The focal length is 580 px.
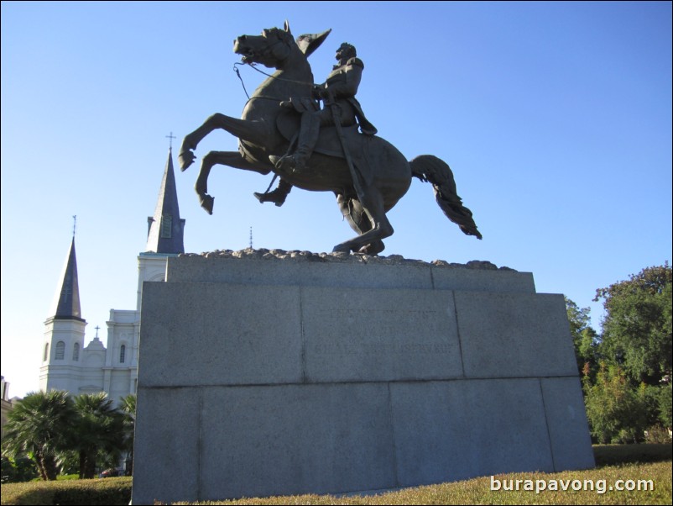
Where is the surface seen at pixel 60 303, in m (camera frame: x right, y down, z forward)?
(-34.22, 6.30, 71.88)

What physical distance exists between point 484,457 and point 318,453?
2190 mm

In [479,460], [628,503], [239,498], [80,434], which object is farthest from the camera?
[80,434]

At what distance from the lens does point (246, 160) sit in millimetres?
9055

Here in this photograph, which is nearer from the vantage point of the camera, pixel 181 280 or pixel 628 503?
pixel 628 503

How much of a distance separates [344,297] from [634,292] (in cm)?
2542

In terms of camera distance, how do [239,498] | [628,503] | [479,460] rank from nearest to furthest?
[628,503] → [239,498] → [479,460]

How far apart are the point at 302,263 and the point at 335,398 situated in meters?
1.84

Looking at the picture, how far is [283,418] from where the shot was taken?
21.8 feet

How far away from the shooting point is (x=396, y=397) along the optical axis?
720 centimetres

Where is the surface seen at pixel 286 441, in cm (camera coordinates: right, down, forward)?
(-57, 213, 656)

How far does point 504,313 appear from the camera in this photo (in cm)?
835

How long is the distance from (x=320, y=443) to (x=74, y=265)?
72.0 meters

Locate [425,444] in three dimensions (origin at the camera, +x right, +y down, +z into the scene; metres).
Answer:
(1.10, 2.34, 7.10)

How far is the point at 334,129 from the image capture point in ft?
30.7

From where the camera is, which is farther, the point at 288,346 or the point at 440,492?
the point at 288,346

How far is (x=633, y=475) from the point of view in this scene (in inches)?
212

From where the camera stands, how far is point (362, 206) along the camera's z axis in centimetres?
931

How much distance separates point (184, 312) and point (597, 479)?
4.68 metres

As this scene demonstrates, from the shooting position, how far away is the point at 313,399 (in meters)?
6.83

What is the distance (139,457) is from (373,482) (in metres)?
2.63

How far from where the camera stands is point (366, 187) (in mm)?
9266

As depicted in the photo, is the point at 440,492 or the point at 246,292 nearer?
the point at 440,492
